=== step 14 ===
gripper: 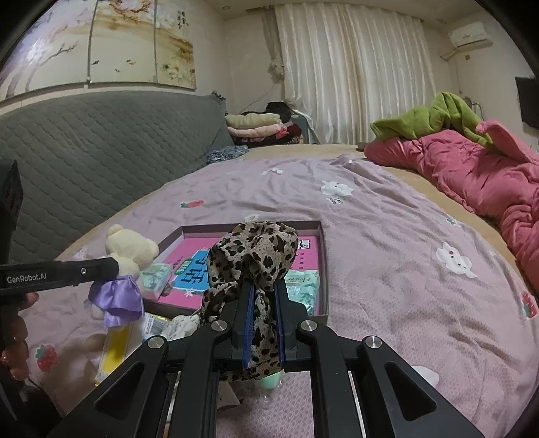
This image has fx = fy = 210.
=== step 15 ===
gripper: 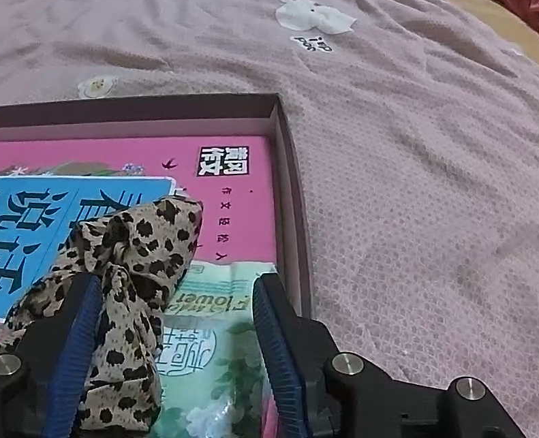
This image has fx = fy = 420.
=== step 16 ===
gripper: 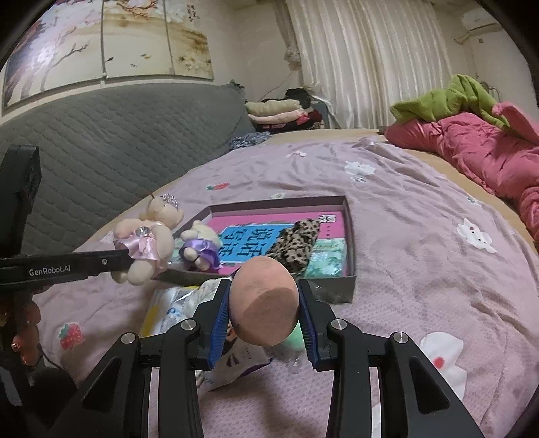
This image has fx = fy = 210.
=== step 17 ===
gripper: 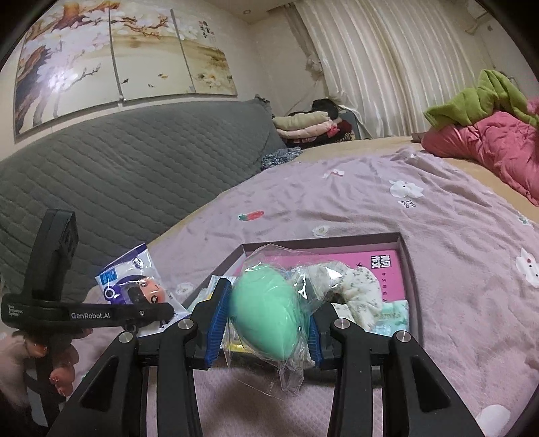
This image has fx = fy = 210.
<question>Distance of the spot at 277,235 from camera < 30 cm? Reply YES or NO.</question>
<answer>NO.</answer>
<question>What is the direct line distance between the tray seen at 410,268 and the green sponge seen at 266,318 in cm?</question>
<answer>22.0 cm.</answer>
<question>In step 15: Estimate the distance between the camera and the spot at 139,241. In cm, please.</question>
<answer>13.4 cm.</answer>
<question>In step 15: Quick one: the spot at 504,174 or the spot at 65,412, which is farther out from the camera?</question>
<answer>The spot at 504,174.</answer>
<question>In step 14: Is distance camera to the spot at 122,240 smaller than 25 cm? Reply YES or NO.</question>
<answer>YES.</answer>
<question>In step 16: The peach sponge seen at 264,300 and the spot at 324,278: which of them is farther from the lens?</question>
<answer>The spot at 324,278.</answer>
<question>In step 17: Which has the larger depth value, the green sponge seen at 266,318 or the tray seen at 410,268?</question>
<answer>The tray.</answer>
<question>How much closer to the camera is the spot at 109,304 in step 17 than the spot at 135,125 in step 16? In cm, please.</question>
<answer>58.2 cm.</answer>
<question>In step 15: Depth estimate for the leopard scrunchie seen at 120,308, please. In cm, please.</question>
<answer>11.4 cm.</answer>
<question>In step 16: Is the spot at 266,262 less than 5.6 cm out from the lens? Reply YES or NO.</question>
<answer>NO.</answer>
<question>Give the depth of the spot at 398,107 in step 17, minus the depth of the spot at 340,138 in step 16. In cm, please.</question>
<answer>74.6 cm.</answer>
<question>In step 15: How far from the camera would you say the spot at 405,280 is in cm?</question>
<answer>19.3 cm.</answer>
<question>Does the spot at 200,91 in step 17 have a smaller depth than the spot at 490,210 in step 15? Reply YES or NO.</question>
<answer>NO.</answer>
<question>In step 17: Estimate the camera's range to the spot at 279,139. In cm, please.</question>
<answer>176.7 cm.</answer>
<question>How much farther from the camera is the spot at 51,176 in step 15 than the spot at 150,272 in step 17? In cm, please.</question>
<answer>3.7 cm.</answer>
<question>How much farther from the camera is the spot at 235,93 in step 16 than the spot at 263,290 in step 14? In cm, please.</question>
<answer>145.1 cm.</answer>
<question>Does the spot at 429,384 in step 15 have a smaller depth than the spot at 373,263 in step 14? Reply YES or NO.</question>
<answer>YES.</answer>
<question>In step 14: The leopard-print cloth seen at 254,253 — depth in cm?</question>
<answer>11.1 cm.</answer>
